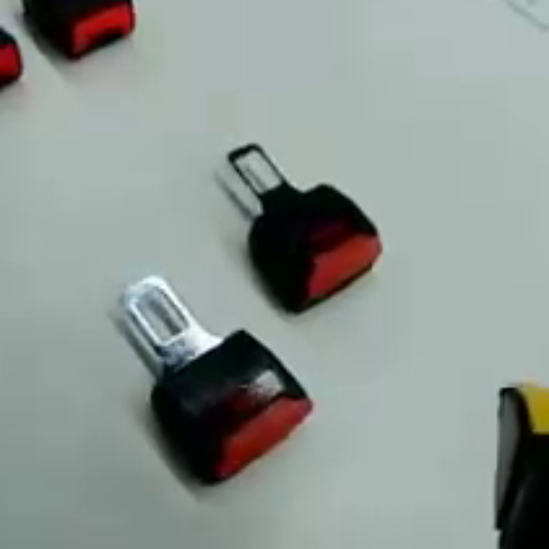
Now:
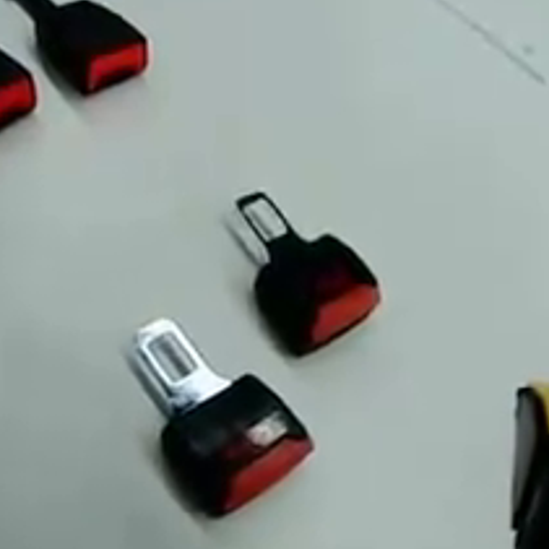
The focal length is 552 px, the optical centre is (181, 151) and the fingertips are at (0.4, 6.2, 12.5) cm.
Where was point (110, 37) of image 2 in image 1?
[96, 1]
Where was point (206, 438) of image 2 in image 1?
[198, 398]
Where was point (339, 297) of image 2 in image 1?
[336, 249]
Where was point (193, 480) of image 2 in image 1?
[185, 444]
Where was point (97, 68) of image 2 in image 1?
[83, 31]
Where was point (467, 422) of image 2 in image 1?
[469, 378]
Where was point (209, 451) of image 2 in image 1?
[201, 411]
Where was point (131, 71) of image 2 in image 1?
[118, 33]
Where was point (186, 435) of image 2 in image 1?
[176, 395]
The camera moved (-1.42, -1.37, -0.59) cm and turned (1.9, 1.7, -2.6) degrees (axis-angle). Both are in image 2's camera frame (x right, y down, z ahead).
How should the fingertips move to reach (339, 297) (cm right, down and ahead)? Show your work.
Match in image 1: (336, 249)
Lens distortion: too large to triangulate
Estimated depth ~ 24.0 cm
Right of the camera ~ 7.3 cm
Down from the camera ~ 6.7 cm
Offset = (right, down, depth) - fingertips = (7.3, 6.7, 24.0) - (0.4, 6.2, 12.5) = (6.9, 0.5, 11.5) cm
Between the fingers? no
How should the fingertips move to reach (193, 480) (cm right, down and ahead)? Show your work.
Match in image 1: (185, 444)
Lens distortion: too large to triangulate
Estimated depth ~ 18.7 cm
Right of the camera ~ 0.5 cm
Down from the camera ~ 12.8 cm
Offset = (right, down, depth) - fingertips = (0.5, 12.8, 18.7) - (0.4, 6.2, 12.5) = (0.1, 6.6, 6.2) cm
Between the fingers? no
